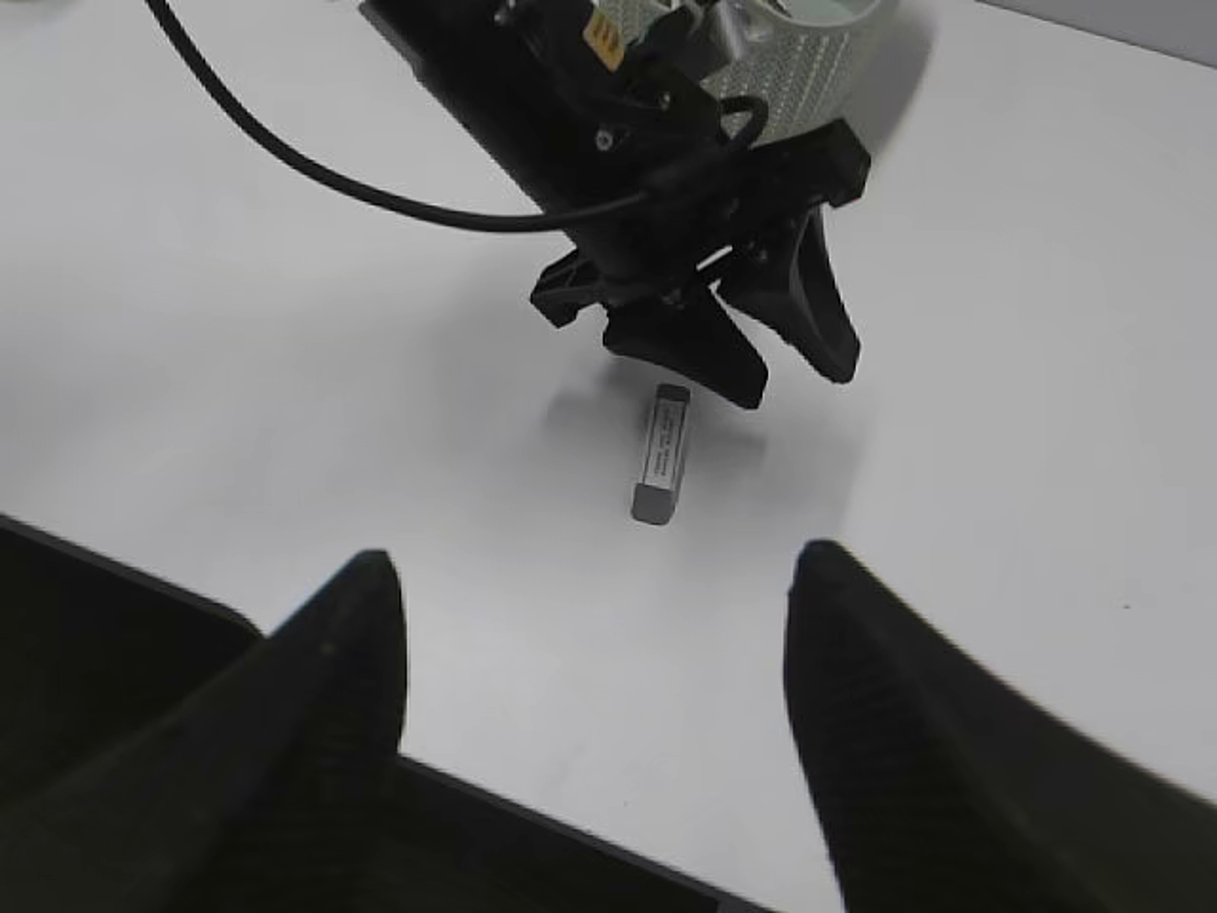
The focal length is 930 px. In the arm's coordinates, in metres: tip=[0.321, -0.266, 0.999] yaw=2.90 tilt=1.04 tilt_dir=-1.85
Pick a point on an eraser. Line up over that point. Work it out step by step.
Eraser: at (656, 495)
Where the gripper would land: (556, 899)
Gap right in the image ≈ 0.039 m
Gap up in the image ≈ 0.144 m
Image right, in the arm's axes = (cos(yaw), sin(yaw)) = (cos(2.90), sin(2.90)) = (-0.971, 0.239)
Image up, in the arm's axes = (-sin(yaw), cos(yaw)) = (-0.239, -0.971)
Move = gap right × image right + gap up × image up = 0.039 × (-0.971, 0.239) + 0.144 × (-0.239, -0.971) = (-0.072, -0.131) m
Target = tip + move = (0.321, -0.266) + (-0.072, -0.131) = (0.249, -0.397) m
Distance to move = √((-0.072)² + (-0.131)²) = 0.149 m
Already lined up (within 0.02 m)? 0.149 ≥ 0.02, so no
